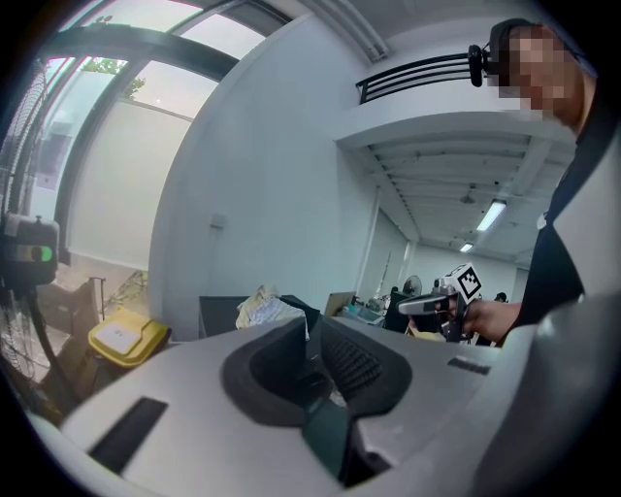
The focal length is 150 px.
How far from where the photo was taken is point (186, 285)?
0.738 m

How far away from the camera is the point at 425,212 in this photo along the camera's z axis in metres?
2.952

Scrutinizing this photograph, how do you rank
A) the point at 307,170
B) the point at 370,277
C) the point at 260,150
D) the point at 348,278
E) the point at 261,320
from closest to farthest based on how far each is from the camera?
the point at 261,320, the point at 260,150, the point at 307,170, the point at 348,278, the point at 370,277

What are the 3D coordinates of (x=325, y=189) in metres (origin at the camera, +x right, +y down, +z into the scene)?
(0.142, -0.580, 1.395)

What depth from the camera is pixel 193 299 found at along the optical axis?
77.1 centimetres

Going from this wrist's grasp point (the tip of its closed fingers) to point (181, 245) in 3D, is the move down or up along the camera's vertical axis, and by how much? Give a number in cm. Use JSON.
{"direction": "up", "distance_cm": 6.9}

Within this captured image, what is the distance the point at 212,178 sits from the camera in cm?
74.9

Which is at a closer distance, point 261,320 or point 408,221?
point 261,320

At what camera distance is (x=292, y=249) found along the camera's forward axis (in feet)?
4.115

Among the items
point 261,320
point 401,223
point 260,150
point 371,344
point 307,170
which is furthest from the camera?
point 401,223

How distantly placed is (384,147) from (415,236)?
4.474m

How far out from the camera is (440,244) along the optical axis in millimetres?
4339

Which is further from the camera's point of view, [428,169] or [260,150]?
[428,169]

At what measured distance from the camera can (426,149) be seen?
127.4 centimetres

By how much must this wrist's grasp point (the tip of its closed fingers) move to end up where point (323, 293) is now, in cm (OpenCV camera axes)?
(13.6, 48.9, 155.7)

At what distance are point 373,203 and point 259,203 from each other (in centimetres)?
184.3

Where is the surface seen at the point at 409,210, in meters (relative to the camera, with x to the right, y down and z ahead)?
(2.480, -0.946, 3.203)

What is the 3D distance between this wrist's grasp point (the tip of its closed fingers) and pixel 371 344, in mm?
52

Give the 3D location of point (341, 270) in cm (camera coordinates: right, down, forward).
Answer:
(38.1, 29.2, 183.4)

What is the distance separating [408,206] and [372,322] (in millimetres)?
2861

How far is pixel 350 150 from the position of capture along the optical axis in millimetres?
1545

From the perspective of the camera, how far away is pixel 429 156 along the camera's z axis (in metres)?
1.347

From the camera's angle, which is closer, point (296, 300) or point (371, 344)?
point (371, 344)

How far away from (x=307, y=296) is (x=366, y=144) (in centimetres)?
173.4

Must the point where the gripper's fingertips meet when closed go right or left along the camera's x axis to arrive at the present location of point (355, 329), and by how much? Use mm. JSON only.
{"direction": "right", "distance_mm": 19}

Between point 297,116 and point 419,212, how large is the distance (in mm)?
3493

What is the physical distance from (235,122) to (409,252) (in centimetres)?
606.7
